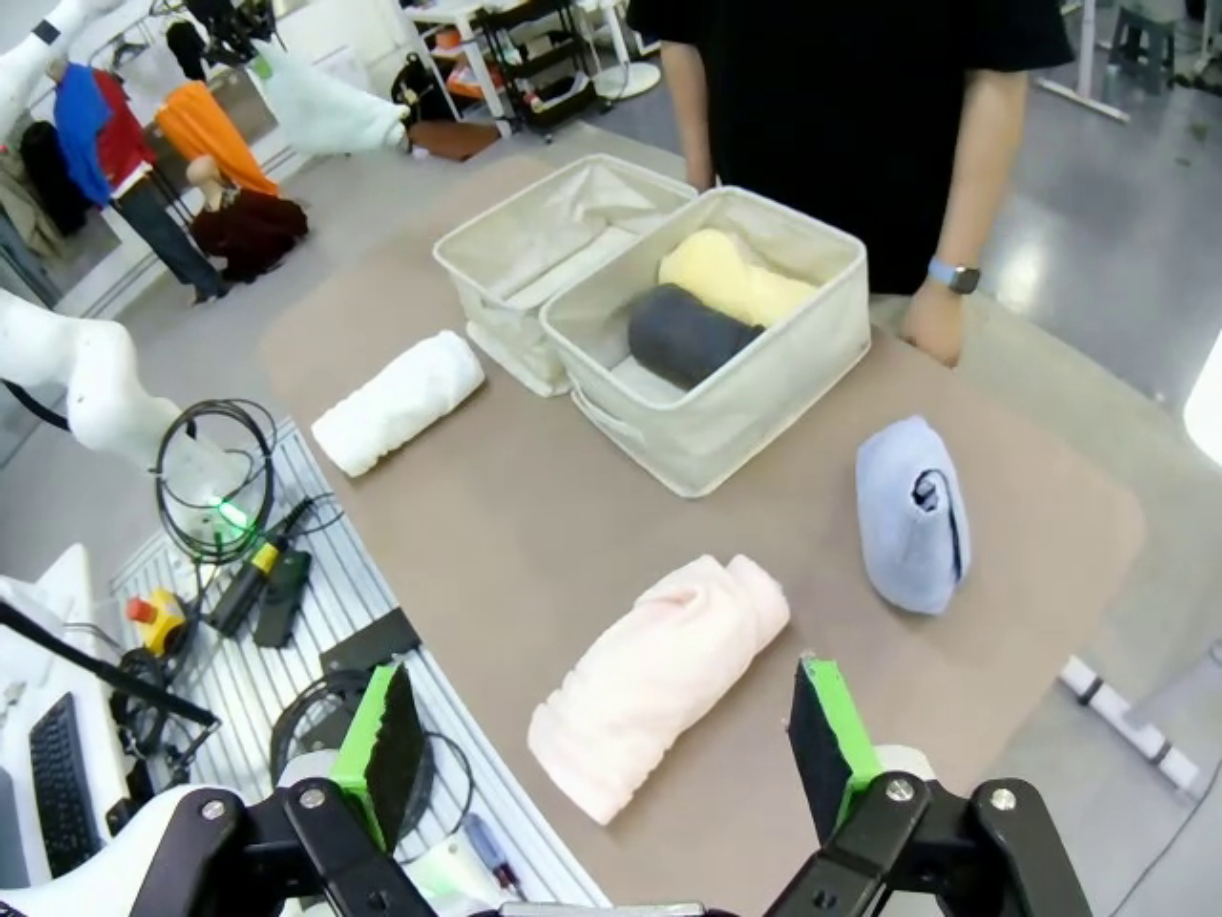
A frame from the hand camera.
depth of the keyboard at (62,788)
Around 71.6 centimeters
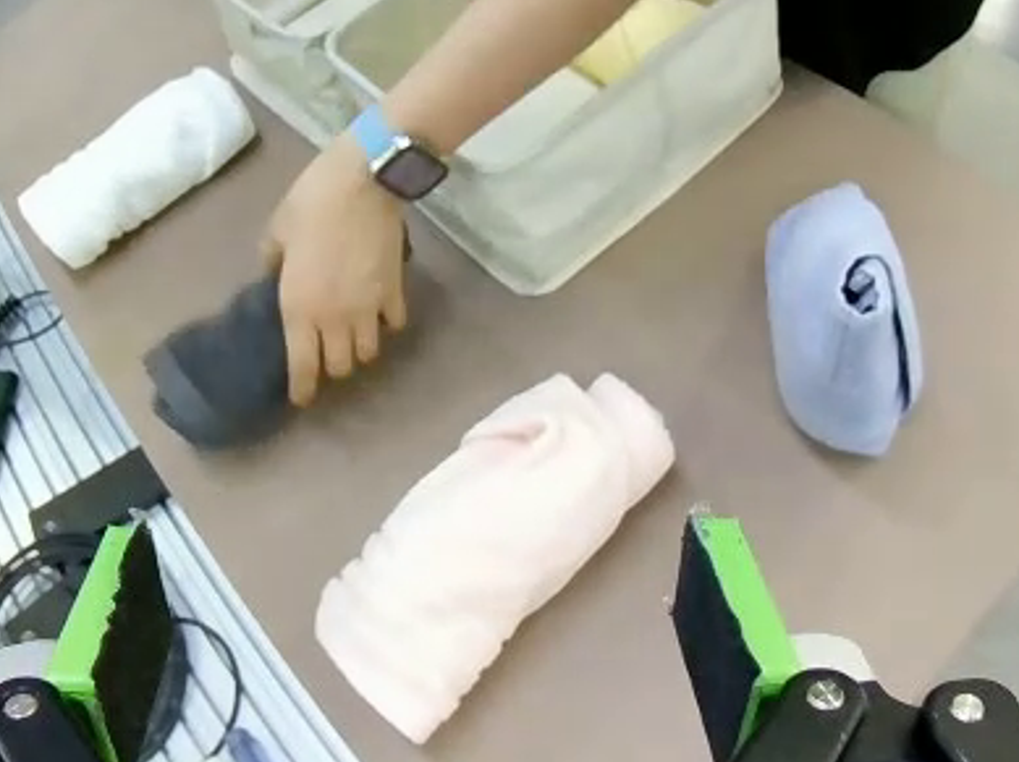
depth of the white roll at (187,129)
Around 79.0 centimeters
